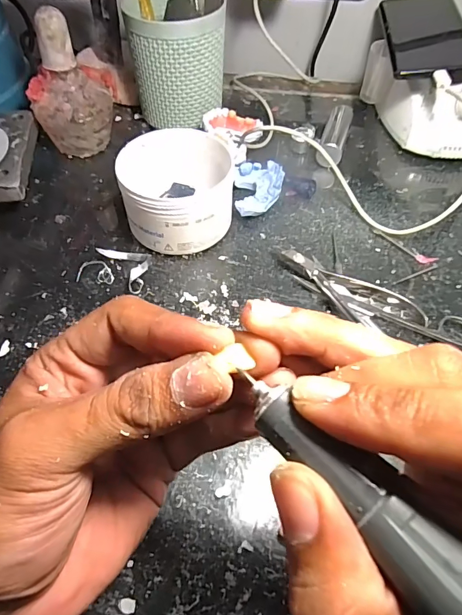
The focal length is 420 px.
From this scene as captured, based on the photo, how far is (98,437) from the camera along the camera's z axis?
0.392 feet

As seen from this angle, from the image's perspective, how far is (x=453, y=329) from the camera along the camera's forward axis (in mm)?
317

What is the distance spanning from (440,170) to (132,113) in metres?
0.342

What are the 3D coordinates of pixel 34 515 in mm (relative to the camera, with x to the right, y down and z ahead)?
(-58, 61, 119)

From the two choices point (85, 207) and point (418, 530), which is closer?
point (418, 530)

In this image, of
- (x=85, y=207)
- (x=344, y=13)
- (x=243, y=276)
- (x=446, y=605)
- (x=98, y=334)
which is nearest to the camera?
(x=446, y=605)

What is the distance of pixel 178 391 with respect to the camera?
11.9 cm

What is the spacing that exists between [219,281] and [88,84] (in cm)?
23.7

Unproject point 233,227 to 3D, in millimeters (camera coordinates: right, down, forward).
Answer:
(2, -72, 378)

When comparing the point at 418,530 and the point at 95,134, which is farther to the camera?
the point at 95,134

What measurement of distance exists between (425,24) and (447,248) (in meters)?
0.298

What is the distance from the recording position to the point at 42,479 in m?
0.118

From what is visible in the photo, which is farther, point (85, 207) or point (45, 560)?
point (85, 207)

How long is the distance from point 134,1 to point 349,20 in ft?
0.827

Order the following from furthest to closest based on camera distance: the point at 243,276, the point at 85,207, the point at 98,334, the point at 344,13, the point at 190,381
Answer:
1. the point at 344,13
2. the point at 85,207
3. the point at 243,276
4. the point at 98,334
5. the point at 190,381

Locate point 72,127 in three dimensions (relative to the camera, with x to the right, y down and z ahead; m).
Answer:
(-0.153, -0.173, 0.403)

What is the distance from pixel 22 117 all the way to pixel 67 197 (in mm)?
93

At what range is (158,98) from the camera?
0.430 metres

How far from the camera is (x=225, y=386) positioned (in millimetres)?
116

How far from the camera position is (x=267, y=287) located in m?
0.336

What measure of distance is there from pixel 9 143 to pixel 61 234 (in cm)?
10.0

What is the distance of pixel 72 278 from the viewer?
1.103 ft

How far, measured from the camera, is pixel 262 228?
37.7 centimetres
